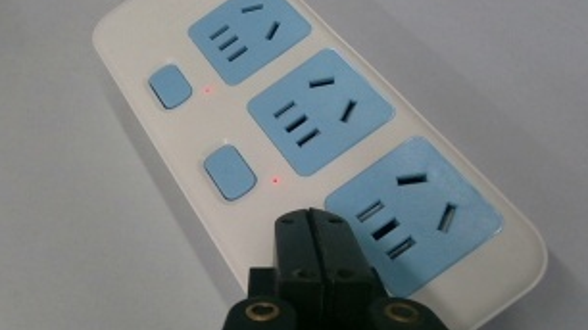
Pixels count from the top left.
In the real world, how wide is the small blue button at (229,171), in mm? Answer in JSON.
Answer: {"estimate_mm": 11}
